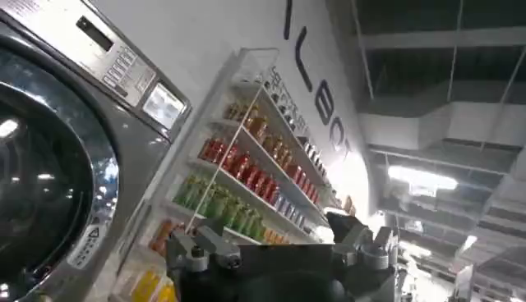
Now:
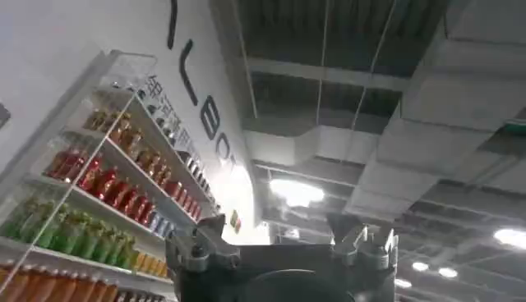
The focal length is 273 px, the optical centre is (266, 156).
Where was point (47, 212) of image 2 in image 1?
[202, 187]
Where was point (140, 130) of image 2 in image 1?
[266, 118]
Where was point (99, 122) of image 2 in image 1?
[234, 113]
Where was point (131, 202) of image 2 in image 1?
[259, 183]
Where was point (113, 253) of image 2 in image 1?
[247, 227]
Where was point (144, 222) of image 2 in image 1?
[270, 201]
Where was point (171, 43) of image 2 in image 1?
[287, 34]
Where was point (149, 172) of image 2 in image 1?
[274, 157]
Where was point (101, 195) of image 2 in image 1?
[238, 176]
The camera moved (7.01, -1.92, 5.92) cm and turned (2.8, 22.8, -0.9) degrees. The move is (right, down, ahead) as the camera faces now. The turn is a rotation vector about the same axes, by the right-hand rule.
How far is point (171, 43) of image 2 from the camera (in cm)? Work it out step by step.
Same point in image 1: (287, 34)
Lens distortion: small
Corrected for the turn = (287, 34) rotated by (-2.8, -22.8, 0.9) degrees = (178, 44)
Parallax in x = 178 - 171 = 7 px, too small to triangulate
Depth ≈ 273.6 cm
